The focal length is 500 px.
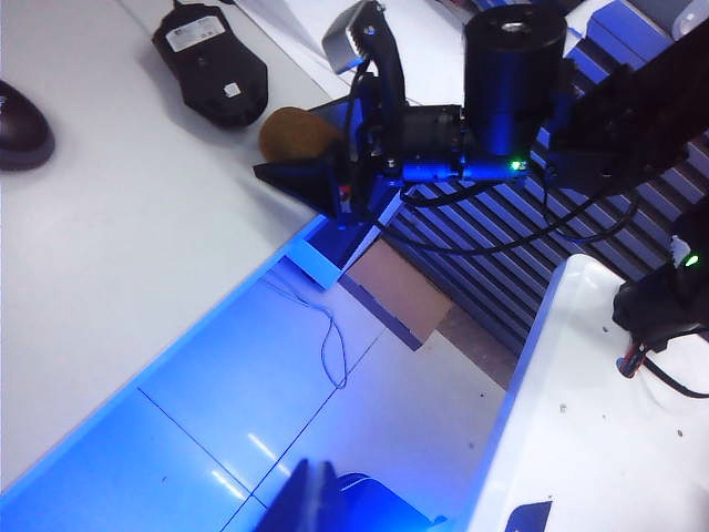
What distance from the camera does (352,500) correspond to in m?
0.994

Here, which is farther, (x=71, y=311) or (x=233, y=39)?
(x=233, y=39)

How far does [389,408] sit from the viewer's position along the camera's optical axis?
118.3 cm

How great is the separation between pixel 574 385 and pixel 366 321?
2.805ft

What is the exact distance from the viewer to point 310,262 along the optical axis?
3.944 ft

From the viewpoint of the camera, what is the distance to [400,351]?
4.168ft

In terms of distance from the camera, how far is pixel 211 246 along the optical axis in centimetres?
36.0

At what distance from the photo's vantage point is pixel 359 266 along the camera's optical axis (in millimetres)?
1294

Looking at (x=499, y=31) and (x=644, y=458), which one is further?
(x=644, y=458)

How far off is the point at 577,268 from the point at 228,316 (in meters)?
0.820

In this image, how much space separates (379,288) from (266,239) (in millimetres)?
916

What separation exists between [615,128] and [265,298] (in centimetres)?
97.8

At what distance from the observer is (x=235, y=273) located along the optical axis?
357 millimetres

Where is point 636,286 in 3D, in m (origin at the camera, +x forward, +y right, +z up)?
(0.492, 0.265, -0.019)

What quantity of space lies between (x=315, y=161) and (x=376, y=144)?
0.145 feet

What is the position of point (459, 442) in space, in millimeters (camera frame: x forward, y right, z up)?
(1214, 229, -422)

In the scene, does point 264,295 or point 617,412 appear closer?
point 617,412

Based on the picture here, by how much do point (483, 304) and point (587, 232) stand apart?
0.369 m

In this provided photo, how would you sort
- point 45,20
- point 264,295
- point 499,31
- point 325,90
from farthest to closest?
point 264,295 → point 325,90 → point 45,20 → point 499,31

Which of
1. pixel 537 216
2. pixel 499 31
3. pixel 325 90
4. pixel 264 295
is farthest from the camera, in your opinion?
pixel 264 295

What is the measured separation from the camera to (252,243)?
37.4cm

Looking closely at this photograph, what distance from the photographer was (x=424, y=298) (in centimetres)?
133.4

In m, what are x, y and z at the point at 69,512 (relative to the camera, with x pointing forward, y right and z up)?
(0.850, -0.498, -0.414)
